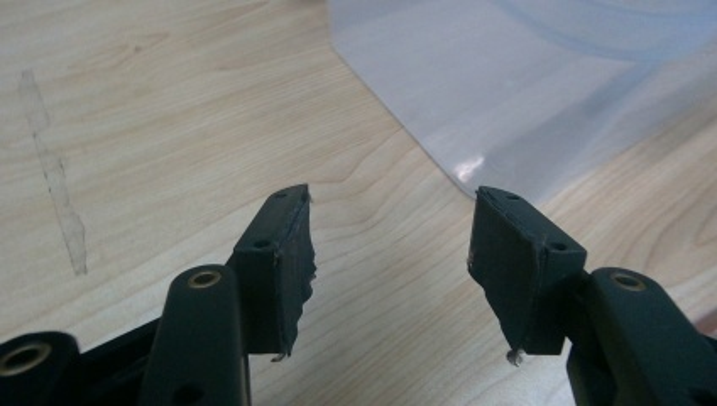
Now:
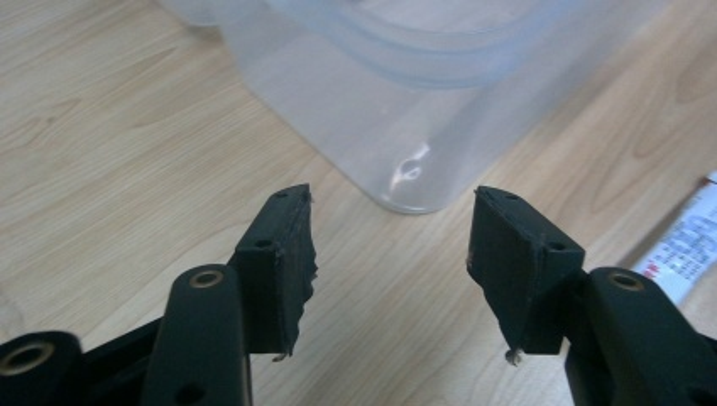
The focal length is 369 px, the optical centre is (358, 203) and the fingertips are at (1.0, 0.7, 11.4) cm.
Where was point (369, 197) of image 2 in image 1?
[452, 181]
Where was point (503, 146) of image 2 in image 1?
[601, 157]
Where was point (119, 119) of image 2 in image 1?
[204, 59]
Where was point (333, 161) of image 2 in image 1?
[418, 139]
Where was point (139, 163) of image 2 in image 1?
[218, 104]
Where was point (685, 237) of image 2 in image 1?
out of view
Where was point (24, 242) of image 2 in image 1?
[94, 161]
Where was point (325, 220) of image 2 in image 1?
[402, 197]
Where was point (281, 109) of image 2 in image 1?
[367, 79]
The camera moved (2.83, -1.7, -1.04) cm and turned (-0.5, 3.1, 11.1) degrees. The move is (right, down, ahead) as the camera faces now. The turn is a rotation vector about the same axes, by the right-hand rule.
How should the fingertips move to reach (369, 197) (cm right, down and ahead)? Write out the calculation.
In image 1: (452, 181)
Lens distortion: small
Corrected for the turn = (452, 181) rotated by (0.5, -3.1, -11.1) degrees = (425, 162)
Disparity in x = 425 - 369 = 56 px
Pixels from centre = 425 - 358 = 67 px
Depth = (focal length * move right - pixels from centre * move ahead) / disparity = (369 * 2.83 - 67 * (-1.04)) / 56 = (1044.27 - (-69.68)) / 56 = 1113.95 / 56 = 19.9 cm
Right of the camera = (x - centre x) * depth / focal length = (369 - 358) * 19.9 / 369 = 0.6 cm
Down from the camera = (y - centre y) * depth / focal length = (197 - 203) * 19.9 / 369 = -0.3 cm
Offset = (right, down, depth) - fingertips = (0.6, -0.3, 19.9) - (1.0, 0.7, 11.4) = (-0.4, -1.0, 8.5) cm
Between the fingers? no
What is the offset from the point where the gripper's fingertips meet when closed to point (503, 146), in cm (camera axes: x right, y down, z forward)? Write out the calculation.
In image 1: (601, 157)
Lens distortion: small
Corrected for the turn = (601, 157) rotated by (0.5, -3.1, -11.1) degrees = (561, 113)
Disparity in x = 561 - 503 = 58 px
Pixels from centre = 561 - 358 = 203 px
Depth = (focal length * move right - pixels from centre * move ahead) / disparity = (369 * 2.83 - 203 * (-1.04)) / 58 = (1044.27 - (-211.12)) / 58 = 1255.39 / 58 = 21.6 cm
Right of the camera = (x - centre x) * depth / focal length = (503 - 358) * 21.6 / 369 = 8.5 cm
Down from the camera = (y - centre y) * depth / focal length = (146 - 203) * 21.6 / 369 = -3.3 cm
Offset = (right, down, depth) - fingertips = (8.5, -3.3, 21.6) - (1.0, 0.7, 11.4) = (7.5, -4.0, 10.2) cm
Between the fingers? no
